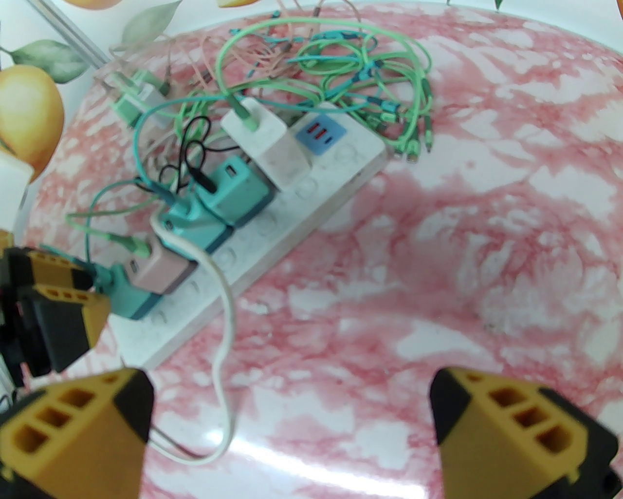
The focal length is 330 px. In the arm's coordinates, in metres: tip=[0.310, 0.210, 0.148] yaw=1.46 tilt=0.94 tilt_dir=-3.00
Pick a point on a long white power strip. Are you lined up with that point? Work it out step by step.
Long white power strip: at (312, 204)
Where the gripper would land if it went straight down: (360, 381)
Offset right in the image: about -0.022 m
Offset up in the image: about 0.128 m
Image right, in the arm's axes = (cos(yaw), sin(yaw)) = (cos(1.46), sin(1.46)) = (0.111, 0.994)
Image up, in the arm's axes = (-sin(yaw), cos(yaw)) = (-0.994, 0.111)
Move = offset right * image right + offset up * image up = -0.022 * (0.111, 0.994) + 0.128 * (-0.994, 0.111) = (-0.130, -0.008) m
Target = tip + move = (0.310, 0.210) + (-0.130, -0.008) = (0.180, 0.202) m
Length of the move = sqrt((-0.130)^2 + (-0.008)^2) = 0.130 m
Lined up (within 0.02 m)? 0.130 >= 0.02, so no
